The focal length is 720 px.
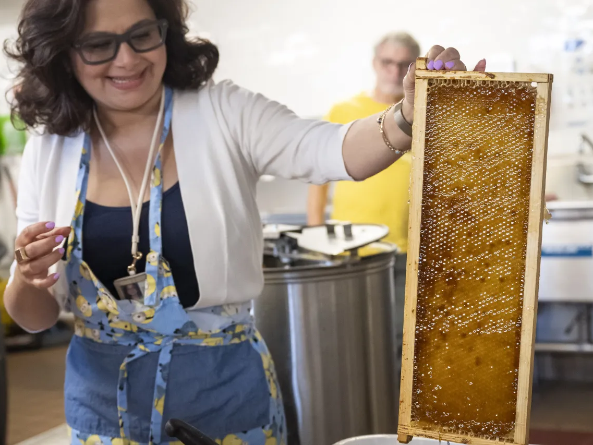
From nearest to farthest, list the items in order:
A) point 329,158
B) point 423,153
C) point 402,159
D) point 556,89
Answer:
point 423,153
point 329,158
point 402,159
point 556,89

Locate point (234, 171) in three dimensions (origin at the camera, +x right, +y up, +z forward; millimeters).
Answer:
(-125, 102, 1448)

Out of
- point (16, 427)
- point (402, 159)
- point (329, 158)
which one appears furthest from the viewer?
point (16, 427)

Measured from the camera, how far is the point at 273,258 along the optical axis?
208 cm

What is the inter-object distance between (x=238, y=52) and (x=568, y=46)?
7.38ft

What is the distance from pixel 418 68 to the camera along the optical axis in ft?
3.29

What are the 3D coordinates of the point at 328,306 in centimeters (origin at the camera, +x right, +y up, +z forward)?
(9, -23, 196)

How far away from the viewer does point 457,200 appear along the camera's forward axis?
1029 mm

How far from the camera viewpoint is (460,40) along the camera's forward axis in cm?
468

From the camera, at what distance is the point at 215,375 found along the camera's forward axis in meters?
1.43

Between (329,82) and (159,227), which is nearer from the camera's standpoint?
(159,227)

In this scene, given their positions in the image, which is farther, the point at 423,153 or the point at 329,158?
the point at 329,158

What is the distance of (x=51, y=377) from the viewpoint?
493 centimetres

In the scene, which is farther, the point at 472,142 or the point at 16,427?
the point at 16,427

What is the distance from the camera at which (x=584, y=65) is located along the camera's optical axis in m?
4.53

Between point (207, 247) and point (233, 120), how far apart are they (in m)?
0.26

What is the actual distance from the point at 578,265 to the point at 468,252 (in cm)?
320

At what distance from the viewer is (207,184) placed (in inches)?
56.0

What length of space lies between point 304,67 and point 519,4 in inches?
58.0

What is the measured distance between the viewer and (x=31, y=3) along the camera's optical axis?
1.42 meters

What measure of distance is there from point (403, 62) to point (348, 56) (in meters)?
1.76

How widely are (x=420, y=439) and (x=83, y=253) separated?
2.47 ft

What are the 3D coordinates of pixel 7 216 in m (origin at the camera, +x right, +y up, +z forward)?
(-2.79, 0.06, 6.90)
